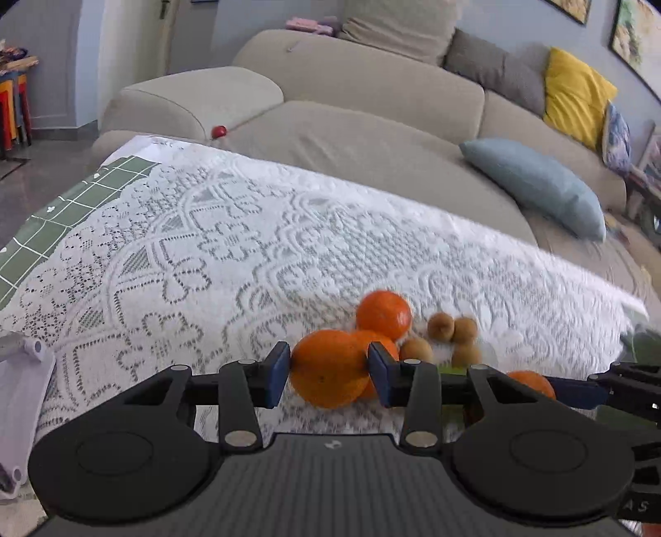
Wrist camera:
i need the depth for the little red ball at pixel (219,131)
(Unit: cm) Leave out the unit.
57.7

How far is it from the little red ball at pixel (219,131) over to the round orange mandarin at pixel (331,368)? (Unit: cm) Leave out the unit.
60.9

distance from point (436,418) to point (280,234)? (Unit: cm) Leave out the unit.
28.2

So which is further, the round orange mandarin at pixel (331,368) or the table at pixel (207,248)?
table

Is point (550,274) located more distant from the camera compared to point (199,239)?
yes

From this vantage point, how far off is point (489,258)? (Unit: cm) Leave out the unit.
39.8

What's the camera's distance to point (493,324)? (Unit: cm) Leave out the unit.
29.4

